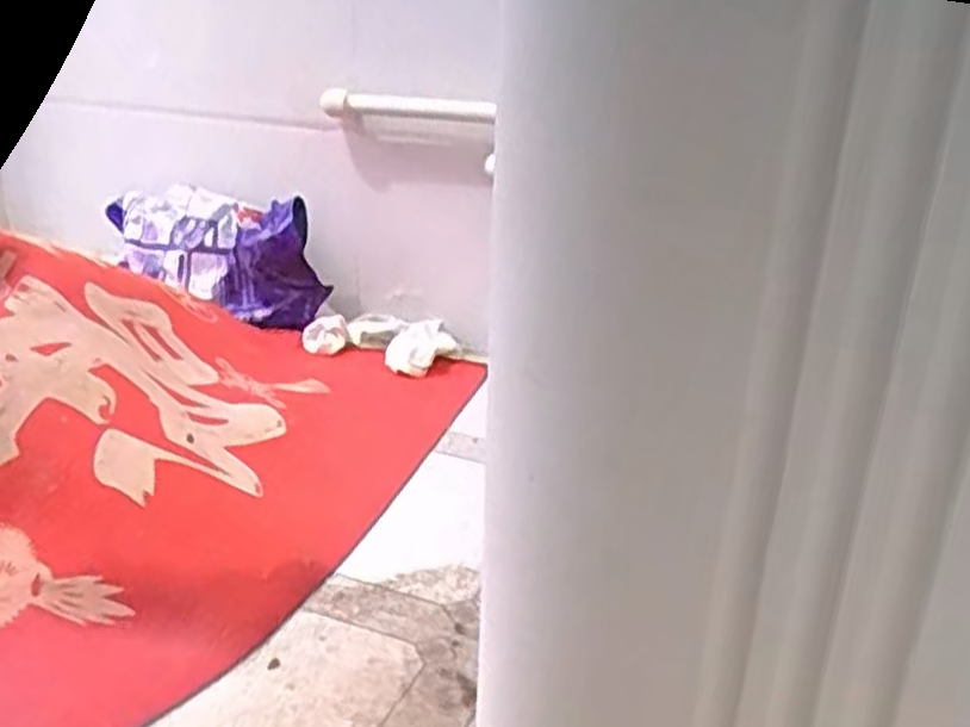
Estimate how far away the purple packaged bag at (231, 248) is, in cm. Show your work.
Edges: (123, 266), (331, 286)
True size ≈ 31.9 cm
Size in pixels = √((331 - 123)² + (286 - 266)²) = 209 px
Focal length ≈ 880 px
Distance from the camera = focal length · true size / size in pixels = 880 · 31.9 / 209 = 134.3 cm
